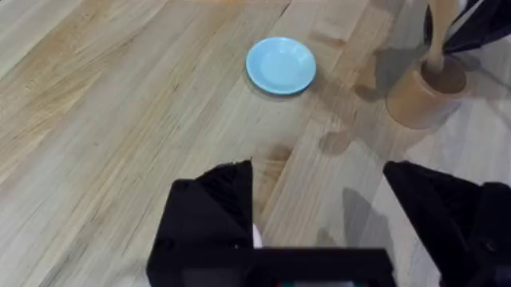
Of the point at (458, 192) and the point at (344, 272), the point at (344, 272) is higher.
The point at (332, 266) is 0.202 meters above the table.
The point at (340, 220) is 0.000 meters above the table.
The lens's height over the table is 0.275 meters.
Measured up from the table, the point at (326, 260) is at 0.201 meters.
